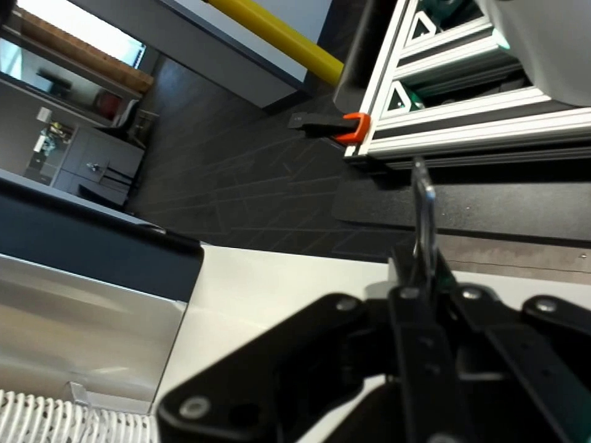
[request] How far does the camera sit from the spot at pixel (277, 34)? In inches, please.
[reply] 43.9in
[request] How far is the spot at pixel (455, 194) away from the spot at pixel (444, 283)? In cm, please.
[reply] 24.3cm
